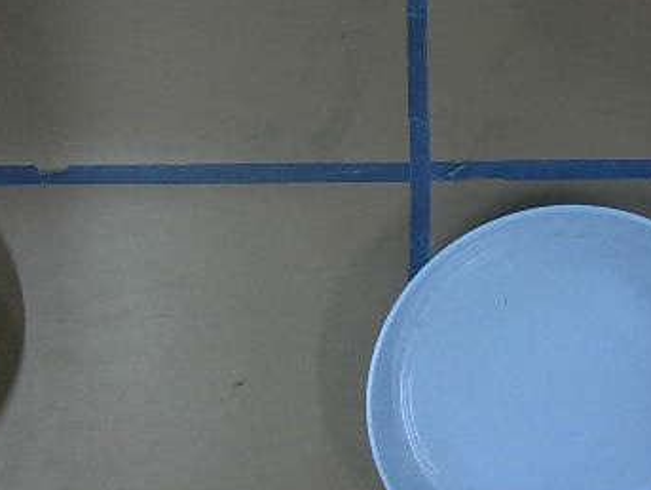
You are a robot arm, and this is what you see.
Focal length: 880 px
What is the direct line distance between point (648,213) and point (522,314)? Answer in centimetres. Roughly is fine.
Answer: 8
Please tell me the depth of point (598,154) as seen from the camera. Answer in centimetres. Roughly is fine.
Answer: 43
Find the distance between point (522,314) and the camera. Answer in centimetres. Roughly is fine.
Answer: 45
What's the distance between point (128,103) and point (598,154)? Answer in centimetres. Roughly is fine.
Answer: 24
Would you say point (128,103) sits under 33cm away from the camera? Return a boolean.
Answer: False
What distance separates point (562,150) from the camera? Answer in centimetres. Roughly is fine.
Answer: 44
